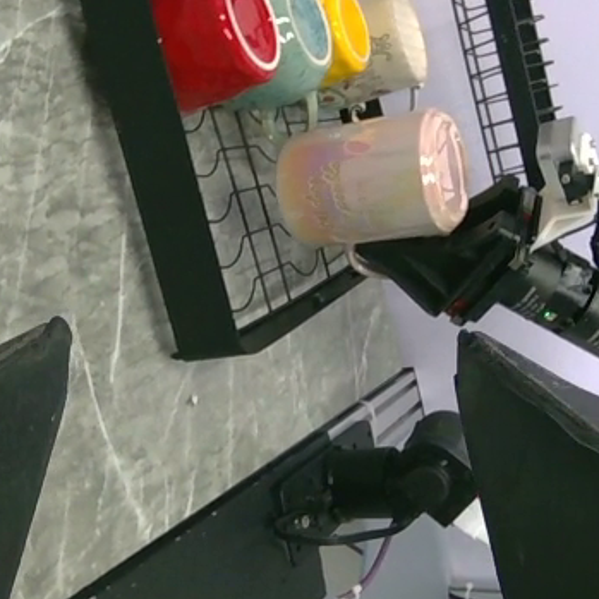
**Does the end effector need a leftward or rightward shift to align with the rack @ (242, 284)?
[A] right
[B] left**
B

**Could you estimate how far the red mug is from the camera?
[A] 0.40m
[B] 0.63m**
A

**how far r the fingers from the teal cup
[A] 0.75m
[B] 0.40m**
B

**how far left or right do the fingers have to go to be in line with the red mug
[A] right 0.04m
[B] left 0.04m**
B

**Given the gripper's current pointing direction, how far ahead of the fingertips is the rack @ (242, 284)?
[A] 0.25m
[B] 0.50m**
A

